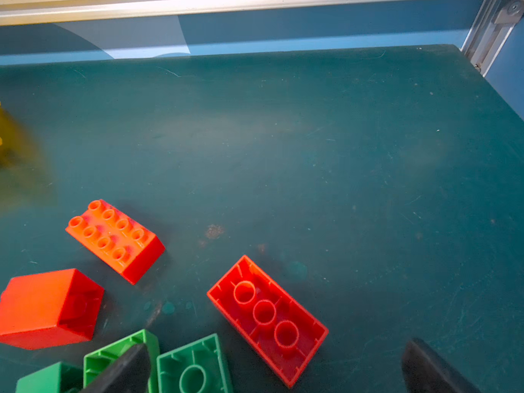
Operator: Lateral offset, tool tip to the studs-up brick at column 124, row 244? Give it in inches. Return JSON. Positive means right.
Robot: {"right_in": -3.7}
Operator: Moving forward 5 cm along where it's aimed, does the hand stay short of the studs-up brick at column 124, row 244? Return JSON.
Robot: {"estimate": true}
